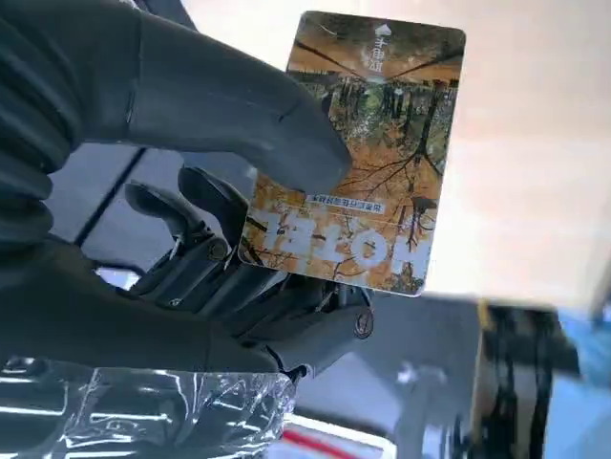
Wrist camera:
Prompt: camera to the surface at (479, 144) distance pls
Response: 10.5 inches

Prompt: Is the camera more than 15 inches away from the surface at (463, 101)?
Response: no

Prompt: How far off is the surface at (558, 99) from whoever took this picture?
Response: 8.6 inches

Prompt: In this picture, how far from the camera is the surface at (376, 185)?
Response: 4.7 inches

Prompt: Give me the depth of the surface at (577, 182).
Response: 10.6 inches

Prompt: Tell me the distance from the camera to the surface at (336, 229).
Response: 4.8 inches

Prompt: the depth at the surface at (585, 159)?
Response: 9.8 inches

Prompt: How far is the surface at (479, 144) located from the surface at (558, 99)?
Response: 2.2 inches

